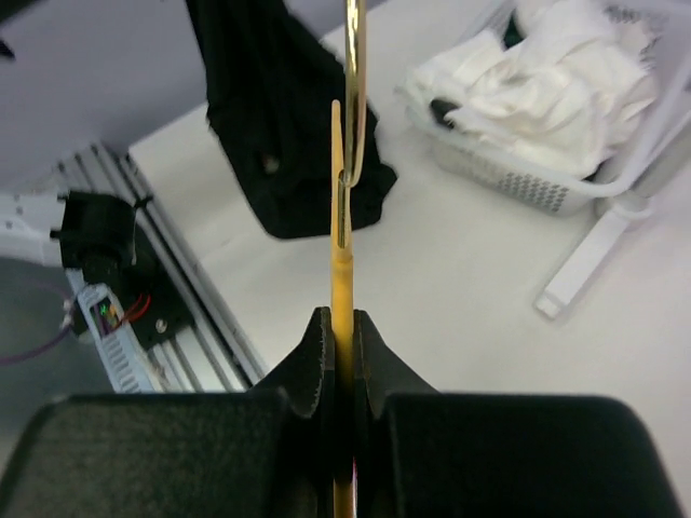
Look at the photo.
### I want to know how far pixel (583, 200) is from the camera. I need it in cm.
47.2 cm

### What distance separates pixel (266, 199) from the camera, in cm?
50.4 cm

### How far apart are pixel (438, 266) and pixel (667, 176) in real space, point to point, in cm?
26.1 cm

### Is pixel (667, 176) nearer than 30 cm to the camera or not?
nope

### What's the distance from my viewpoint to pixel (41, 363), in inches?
20.9 in

